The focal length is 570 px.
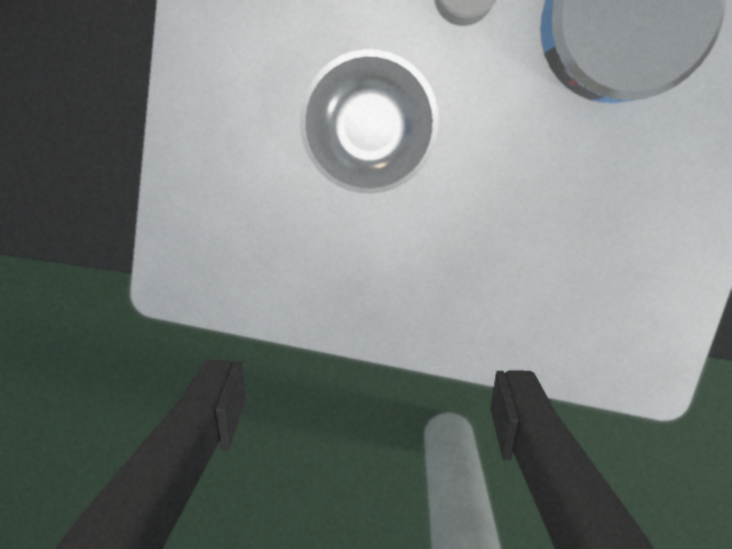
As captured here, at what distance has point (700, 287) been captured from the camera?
348 mm

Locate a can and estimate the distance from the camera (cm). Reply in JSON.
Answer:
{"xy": [627, 45], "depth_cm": 28.7}

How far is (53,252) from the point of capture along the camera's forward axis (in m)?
0.370

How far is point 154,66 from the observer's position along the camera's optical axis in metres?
0.339

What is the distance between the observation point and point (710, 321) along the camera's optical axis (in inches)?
13.86

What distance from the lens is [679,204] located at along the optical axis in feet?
1.106

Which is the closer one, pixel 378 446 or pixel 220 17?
pixel 220 17

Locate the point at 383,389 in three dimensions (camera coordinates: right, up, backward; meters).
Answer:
(0.032, -0.211, -1.041)

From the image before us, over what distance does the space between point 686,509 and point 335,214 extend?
1.049 metres

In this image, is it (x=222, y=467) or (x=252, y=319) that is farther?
(x=222, y=467)

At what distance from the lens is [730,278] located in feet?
1.132

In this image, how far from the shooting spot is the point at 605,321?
1.169ft

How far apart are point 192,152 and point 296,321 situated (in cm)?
12.4

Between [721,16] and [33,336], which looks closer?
[721,16]

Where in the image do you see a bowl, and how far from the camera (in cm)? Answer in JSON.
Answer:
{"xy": [368, 121], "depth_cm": 33.4}

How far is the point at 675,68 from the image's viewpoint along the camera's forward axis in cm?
28.8

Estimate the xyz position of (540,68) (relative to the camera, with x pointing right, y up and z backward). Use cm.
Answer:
(10.0, 11.8, -32.5)

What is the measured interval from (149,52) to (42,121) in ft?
0.268

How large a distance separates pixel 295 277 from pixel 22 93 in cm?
20.1
